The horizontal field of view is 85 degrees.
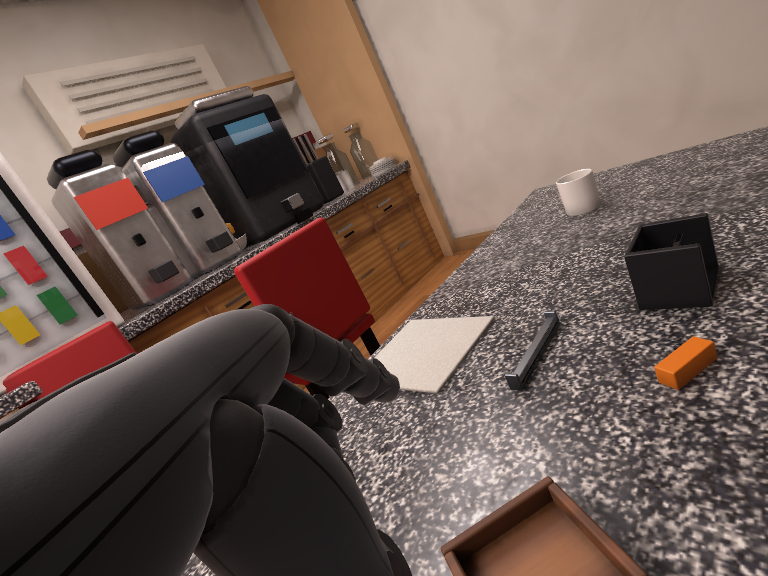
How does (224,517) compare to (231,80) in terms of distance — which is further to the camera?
(231,80)

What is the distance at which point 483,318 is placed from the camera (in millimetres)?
820

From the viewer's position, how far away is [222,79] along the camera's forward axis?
137.43 inches

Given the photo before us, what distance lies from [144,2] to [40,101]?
1247mm

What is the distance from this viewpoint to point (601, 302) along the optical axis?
70.5 cm

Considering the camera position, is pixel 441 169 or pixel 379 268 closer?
pixel 379 268

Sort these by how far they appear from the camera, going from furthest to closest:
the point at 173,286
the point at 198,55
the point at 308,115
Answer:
the point at 308,115, the point at 198,55, the point at 173,286

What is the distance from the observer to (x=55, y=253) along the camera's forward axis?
181.3 cm

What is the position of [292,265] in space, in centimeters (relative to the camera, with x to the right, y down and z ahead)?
(-35.8, -8.8, 164.5)

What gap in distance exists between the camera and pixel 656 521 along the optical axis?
370 millimetres

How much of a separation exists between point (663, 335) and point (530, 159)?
2.739 m

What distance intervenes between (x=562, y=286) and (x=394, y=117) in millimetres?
2888

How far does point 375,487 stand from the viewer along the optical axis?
0.557 metres

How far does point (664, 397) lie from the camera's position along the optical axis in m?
0.481

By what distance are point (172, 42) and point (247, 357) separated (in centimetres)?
418.2

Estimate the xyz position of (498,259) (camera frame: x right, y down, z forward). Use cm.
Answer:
(29.4, -7.3, 108.0)

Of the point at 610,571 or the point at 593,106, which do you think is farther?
the point at 593,106

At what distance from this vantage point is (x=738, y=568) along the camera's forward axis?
31.6cm

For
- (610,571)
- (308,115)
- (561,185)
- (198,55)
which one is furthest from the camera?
(308,115)

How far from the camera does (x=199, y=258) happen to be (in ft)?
7.650

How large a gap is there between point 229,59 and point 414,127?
1773 mm

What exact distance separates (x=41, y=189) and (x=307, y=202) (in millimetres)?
1703

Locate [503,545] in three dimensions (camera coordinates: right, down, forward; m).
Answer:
(0.115, 0.247, 0.404)
